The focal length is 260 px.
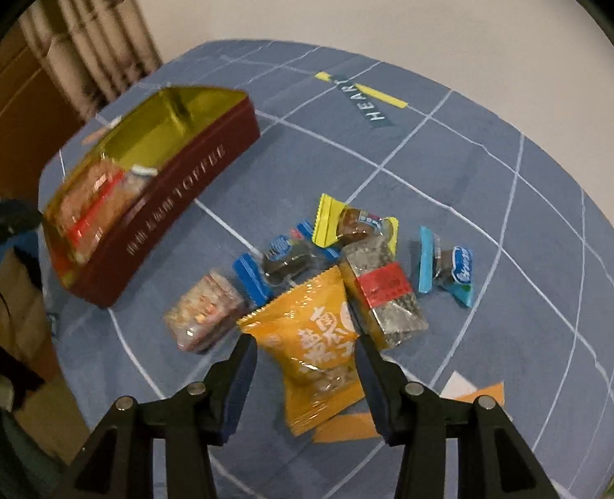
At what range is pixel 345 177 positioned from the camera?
0.21 meters

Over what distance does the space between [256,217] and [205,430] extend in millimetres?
159

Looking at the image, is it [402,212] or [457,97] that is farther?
[457,97]

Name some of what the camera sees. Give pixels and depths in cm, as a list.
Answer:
- yellow-ended candy [351,221]: 16.1 cm
- tin [177,194]: 19.0 cm
- red label [381,291]: 12.6 cm
- orange crimped snack packet [313,341]: 13.1 cm

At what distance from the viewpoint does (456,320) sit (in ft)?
0.48

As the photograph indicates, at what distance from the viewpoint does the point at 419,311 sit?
12.0cm

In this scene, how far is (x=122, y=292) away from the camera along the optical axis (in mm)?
175

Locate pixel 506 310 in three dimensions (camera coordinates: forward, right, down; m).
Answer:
(0.145, 0.152, 0.042)

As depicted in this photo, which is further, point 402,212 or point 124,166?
point 124,166

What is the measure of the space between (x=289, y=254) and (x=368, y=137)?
0.513 ft

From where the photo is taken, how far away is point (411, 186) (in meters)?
0.20

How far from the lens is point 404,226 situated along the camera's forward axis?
18.3cm

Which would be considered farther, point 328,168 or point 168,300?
point 328,168

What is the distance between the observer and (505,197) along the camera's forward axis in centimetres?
19.2

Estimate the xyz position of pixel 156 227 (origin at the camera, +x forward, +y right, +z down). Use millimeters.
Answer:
(185, -124, -21)

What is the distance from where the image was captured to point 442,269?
0.472ft

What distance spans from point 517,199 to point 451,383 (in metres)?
0.20

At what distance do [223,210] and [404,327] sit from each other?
0.532 ft
